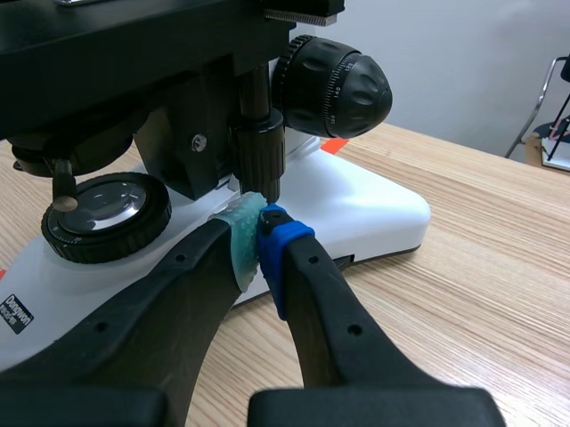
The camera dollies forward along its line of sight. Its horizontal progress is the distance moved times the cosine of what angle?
Approximately 41°
